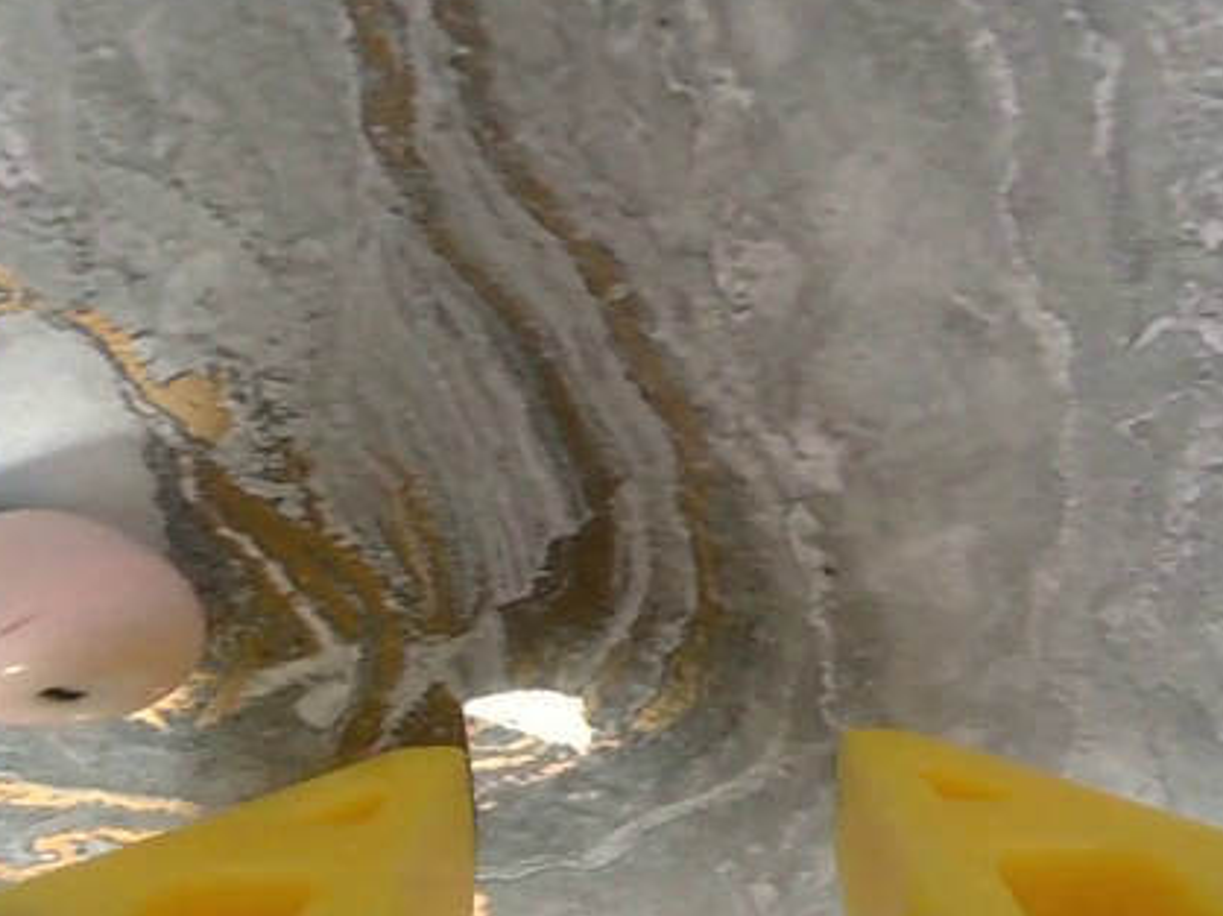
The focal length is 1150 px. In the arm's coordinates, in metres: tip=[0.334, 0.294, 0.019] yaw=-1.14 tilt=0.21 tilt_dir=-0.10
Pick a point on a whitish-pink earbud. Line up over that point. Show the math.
Whitish-pink earbud: pixel (74, 621)
Spot straight below the gripper: (652, 772)
Offset right in the image ~ -0.044 m
Offset up in the image ~ 0.018 m
Image right, in the arm's axes = (cos(yaw), sin(yaw)) = (cos(-1.14), sin(-1.14)) = (0.418, -0.909)
Image up, in the arm's axes = (-sin(yaw), cos(yaw)) = (0.909, 0.418)
Move = offset right * image right + offset up * image up = -0.044 * (0.418, -0.909) + 0.018 * (0.909, 0.418) = (-0.002, 0.048) m
New position = tip + move = (0.334, 0.294) + (-0.002, 0.048) = (0.332, 0.342) m
Distance to move = sqrt((-0.002)**2 + 0.048**2) = 0.048 m
Lined up already (within 0.02 m)? 0.048 >= 0.02, so no
